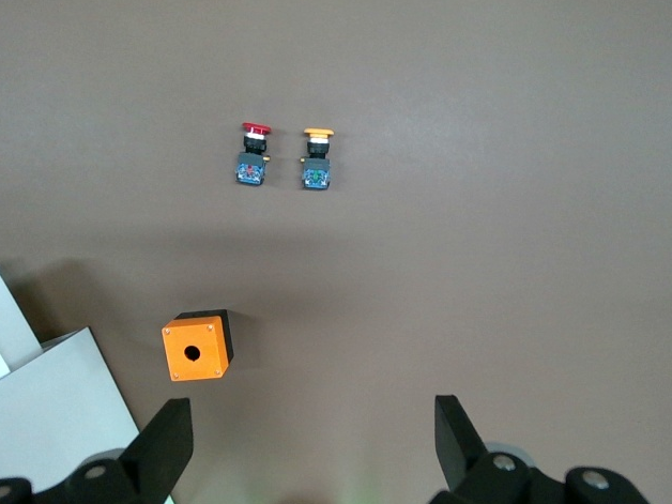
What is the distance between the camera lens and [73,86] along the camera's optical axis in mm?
555

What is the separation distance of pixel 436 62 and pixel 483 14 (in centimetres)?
8.3

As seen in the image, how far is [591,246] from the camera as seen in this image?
1.900 feet

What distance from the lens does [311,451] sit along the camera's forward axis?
0.649 m

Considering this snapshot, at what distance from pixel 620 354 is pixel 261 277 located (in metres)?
0.545

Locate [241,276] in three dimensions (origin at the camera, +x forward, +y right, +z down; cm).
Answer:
(59.9, -13.6, 3.6)

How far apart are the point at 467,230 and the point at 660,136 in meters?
0.285

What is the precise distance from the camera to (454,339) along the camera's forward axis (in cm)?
61.0

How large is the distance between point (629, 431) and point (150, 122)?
0.845 meters

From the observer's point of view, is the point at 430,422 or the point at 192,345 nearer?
the point at 192,345

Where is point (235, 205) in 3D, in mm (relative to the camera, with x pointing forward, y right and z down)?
(580, -139, -64)

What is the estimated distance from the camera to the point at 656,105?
0.541m

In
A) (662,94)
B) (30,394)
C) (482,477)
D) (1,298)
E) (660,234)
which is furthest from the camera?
(660,234)

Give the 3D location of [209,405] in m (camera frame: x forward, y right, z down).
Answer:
(0.638, -0.196, 0.236)

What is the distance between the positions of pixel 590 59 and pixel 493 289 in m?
0.329

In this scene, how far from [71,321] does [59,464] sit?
0.690ft

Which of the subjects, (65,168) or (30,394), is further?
(65,168)

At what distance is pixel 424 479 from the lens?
655 mm

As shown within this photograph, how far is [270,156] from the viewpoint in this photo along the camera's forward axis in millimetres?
566

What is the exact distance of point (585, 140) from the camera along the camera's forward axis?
21.74 inches

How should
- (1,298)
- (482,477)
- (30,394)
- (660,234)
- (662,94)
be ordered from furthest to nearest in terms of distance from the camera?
(660,234), (662,94), (1,298), (30,394), (482,477)

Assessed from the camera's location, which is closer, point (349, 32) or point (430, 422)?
point (349, 32)

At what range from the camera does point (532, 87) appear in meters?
0.541
